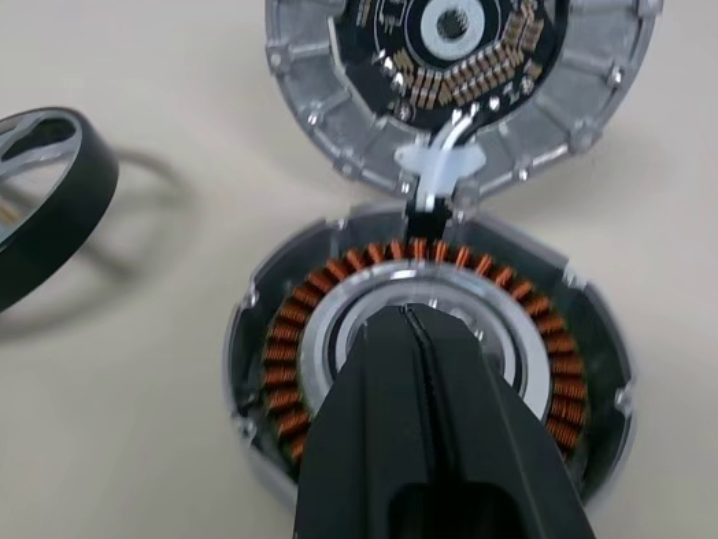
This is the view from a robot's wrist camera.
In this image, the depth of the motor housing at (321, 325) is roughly 5.2 inches.
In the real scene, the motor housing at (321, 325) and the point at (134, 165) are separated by 4.4 inches, point to point.
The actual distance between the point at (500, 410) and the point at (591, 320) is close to 3.0 inches.
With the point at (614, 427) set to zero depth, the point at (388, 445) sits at -2.2 inches.
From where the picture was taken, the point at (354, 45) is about 5.3 inches away.
